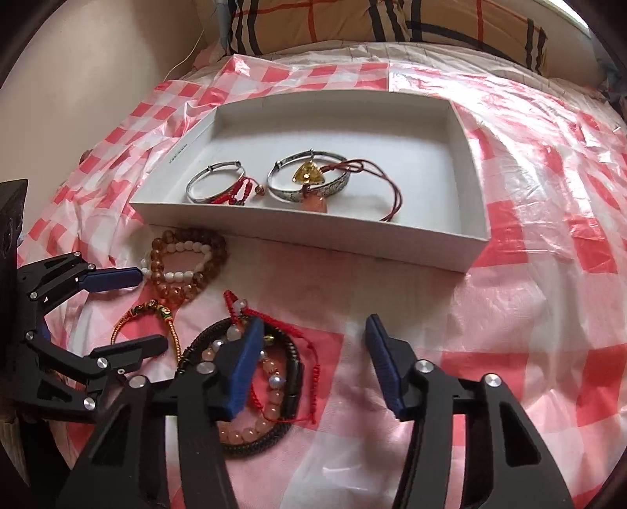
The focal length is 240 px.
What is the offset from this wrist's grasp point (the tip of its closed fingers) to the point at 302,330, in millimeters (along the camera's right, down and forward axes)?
(-8, 1, 1)

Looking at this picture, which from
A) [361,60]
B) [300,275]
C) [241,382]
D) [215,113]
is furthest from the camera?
[361,60]

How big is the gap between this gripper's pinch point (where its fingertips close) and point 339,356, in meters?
0.020

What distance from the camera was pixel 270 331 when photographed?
0.418 ft

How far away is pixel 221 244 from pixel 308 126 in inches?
6.44

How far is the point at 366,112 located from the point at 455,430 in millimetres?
286

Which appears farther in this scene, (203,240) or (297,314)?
(203,240)

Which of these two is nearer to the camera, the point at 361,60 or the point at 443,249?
the point at 443,249

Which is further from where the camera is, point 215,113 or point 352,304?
point 215,113

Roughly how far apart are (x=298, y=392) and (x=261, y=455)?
3.9 centimetres

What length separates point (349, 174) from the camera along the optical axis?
0.590 ft

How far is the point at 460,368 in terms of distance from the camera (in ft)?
0.332

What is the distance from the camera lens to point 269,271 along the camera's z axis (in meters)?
0.155

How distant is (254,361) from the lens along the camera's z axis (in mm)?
93

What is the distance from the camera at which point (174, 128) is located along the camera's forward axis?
1.207 feet

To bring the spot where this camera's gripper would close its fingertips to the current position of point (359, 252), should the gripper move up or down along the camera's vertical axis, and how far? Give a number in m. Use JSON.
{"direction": "up", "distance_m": 0.043}

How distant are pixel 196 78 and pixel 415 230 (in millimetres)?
926

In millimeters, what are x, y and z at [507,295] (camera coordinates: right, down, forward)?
(114, 19, 108)

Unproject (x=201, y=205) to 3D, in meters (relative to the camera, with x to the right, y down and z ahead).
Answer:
(-0.078, -0.039, 0.150)

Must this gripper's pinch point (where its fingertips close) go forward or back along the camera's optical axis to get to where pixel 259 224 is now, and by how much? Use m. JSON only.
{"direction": "forward", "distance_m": 0.024}

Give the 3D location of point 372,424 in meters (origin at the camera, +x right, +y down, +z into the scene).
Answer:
(0.027, 0.075, 0.092)

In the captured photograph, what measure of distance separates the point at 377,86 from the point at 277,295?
1.239 ft

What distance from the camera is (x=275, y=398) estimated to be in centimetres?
10.7

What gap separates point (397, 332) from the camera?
0.121 m

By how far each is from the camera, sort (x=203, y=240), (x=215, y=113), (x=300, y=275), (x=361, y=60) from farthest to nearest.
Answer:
(x=361, y=60)
(x=215, y=113)
(x=203, y=240)
(x=300, y=275)

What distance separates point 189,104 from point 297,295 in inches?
19.56

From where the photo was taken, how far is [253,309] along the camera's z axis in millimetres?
140
